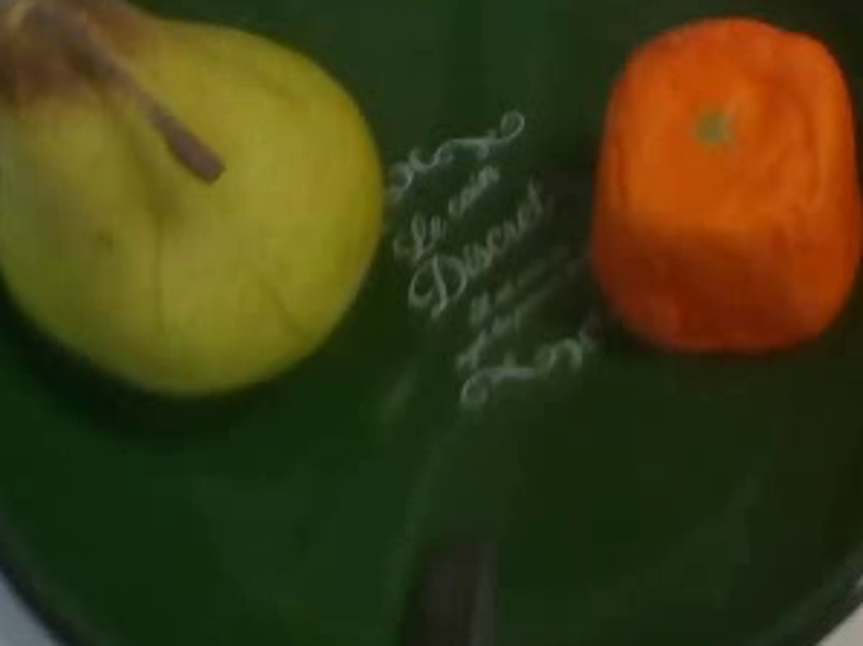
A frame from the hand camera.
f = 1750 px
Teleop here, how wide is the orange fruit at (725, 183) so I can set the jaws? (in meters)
Looks like 0.053 meters.

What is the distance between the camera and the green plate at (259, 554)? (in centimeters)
About 36.2 centimeters.

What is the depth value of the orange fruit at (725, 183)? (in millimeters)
Around 337 millimeters.

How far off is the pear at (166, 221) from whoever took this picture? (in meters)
I'd say 0.321 meters.

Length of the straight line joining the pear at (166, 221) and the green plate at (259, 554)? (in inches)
Estimated: 3.1 inches.

